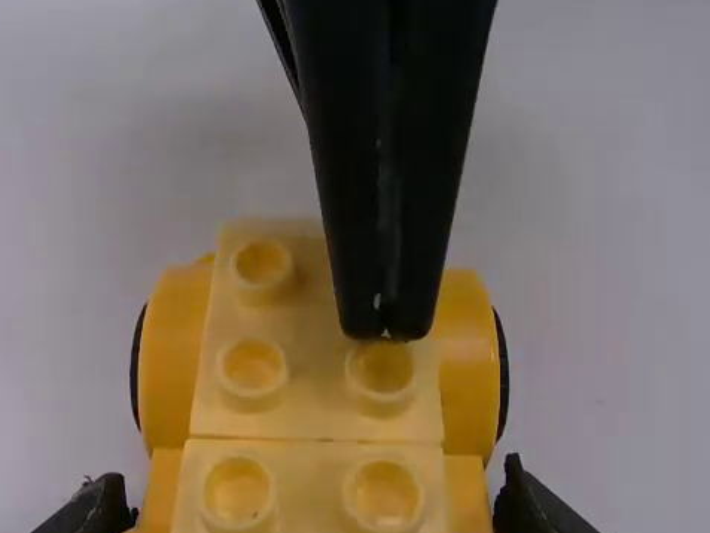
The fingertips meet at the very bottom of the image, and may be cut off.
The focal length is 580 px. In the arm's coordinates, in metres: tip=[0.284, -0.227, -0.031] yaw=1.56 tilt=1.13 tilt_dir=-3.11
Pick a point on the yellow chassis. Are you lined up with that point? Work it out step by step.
Yellow chassis: at (316, 462)
Going straight down, the gripper lands at: (301, 509)
Gap right in the image ≈ 0.004 m
Gap up in the image ≈ -0.006 m, ignoring height (the point only appears above the landing spot because of the viewpoint)
Image right, in the arm's axes = (cos(yaw), sin(yaw)) = (cos(1.56), sin(1.56)) = (0.011, 1.000)
Image up, in the arm's axes = (-sin(yaw), cos(yaw)) = (-1.000, 0.011)
Move = gap right × image right + gap up × image up = 0.004 × (0.011, 1.000) + (-0.006) × (-1.000, 0.011) = (0.006, 0.004) m
Goal = tip + move = (0.284, -0.227) + (0.006, 0.004) = (0.290, -0.223) m
Length of the move = √(0.006² + 0.004²) = 0.007 m
Lined up (within 0.02 m)? 0.007 < 0.02, so yes
